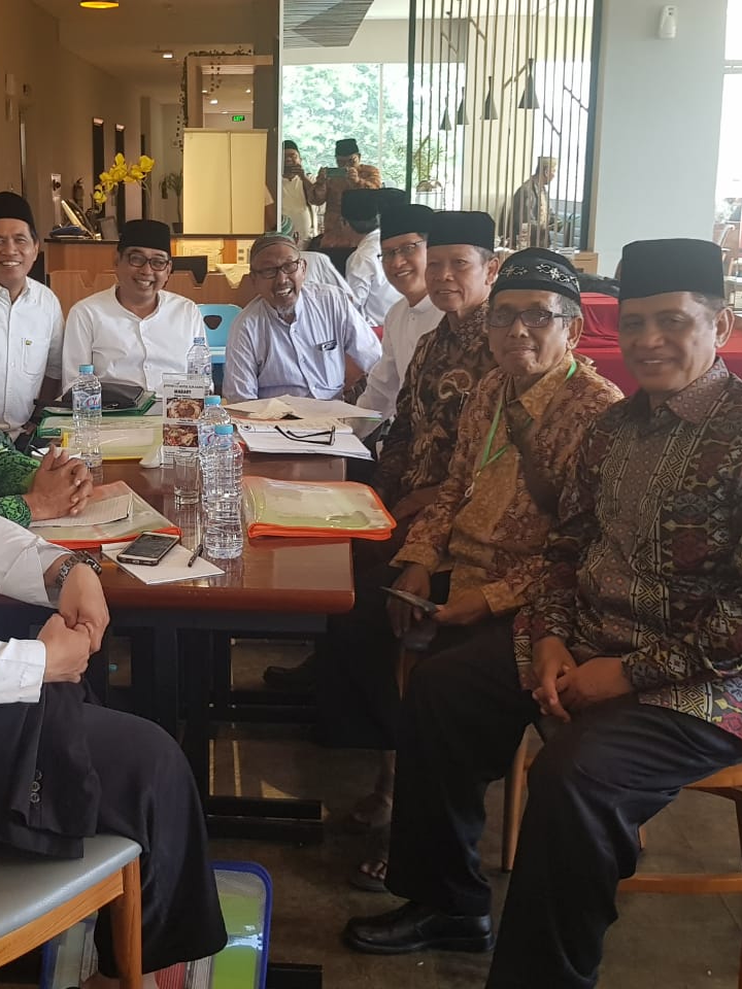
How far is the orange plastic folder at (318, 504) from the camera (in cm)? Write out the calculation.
Opposite edges: (244, 509), (388, 512)
True size parallel to the image plane ≈ 27.3 cm
Size in the image = √((388 - 244)² + (512 - 509)²) = 144 px
Focal length ≈ 1130 px
Depth = focal length · true size / size in the image = 1130 · 27.3 / 144 = 214.2 cm
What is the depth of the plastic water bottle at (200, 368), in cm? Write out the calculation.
Opposite edges: (202, 335), (207, 393)
True size parallel to the image plane ≈ 18.3 cm
Size in the image = √((207 - 202)² + (393 - 335)²) = 58 px
Depth = focal length · true size / size in the image = 1130 · 18.3 / 58 = 356.5 cm
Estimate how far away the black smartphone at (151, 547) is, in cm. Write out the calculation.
Opposite edges: (115, 558), (179, 538)
True size parallel to the image plane ≈ 11.1 cm
Size in the image = √((179 - 115)² + (558 - 538)²) = 67 px
Depth = focal length · true size / size in the image = 1130 · 11.1 / 67 = 187.2 cm
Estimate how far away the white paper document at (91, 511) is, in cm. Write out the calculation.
Opposite edges: (31, 527), (133, 497)
True size parallel to the image plane ≈ 20.0 cm
Size in the image = √((133 - 31)² + (527 - 497)²) = 106 px
Depth = focal length · true size / size in the image = 1130 · 20.0 / 106 = 213.2 cm
